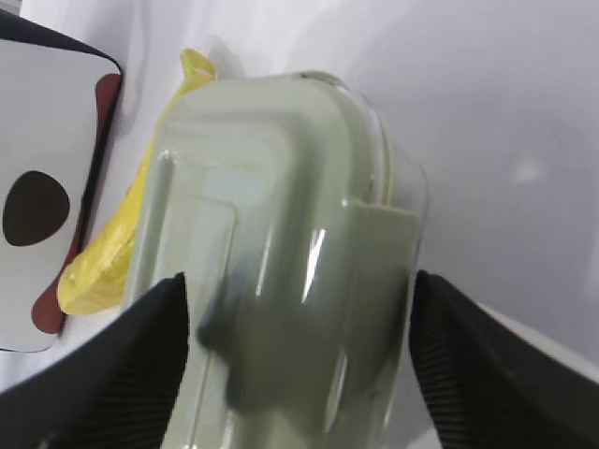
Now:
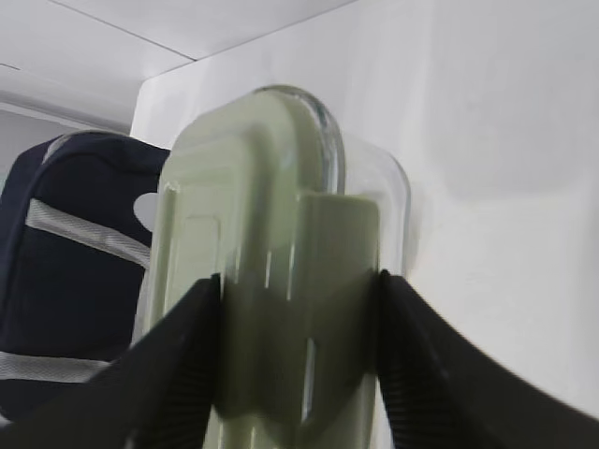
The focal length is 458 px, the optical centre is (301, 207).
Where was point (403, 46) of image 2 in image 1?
out of view
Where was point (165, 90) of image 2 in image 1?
out of view
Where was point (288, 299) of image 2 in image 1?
moved
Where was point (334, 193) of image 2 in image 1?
moved
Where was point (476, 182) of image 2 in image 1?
[325, 54]
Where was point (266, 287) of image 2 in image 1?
moved
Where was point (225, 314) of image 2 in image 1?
on the gripper
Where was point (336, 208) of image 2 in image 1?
moved
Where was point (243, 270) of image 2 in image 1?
moved
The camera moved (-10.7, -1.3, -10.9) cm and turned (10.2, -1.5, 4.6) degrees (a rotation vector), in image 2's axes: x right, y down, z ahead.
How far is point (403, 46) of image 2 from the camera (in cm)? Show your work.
In image 1: out of view, so can't triangulate
Depth by eye ≈ 38.4 cm
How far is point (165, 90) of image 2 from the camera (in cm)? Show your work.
In image 1: out of view, so can't triangulate
Depth by eye ≈ 76.4 cm
